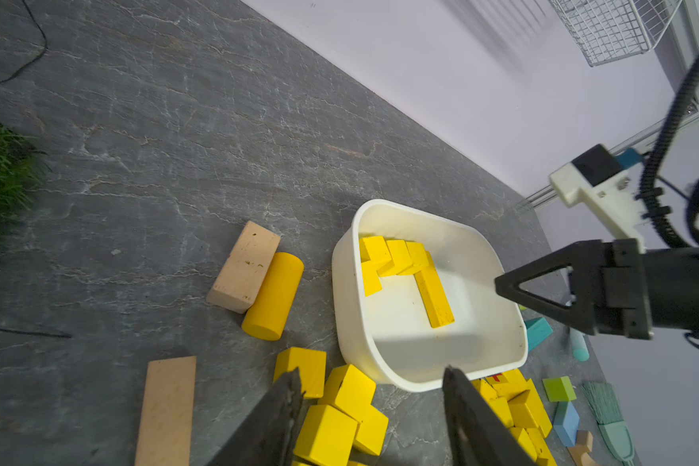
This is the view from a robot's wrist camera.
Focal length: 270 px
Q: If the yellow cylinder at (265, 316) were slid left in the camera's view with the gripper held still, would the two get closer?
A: no
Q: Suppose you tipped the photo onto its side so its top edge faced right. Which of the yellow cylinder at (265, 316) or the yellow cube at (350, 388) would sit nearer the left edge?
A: the yellow cube
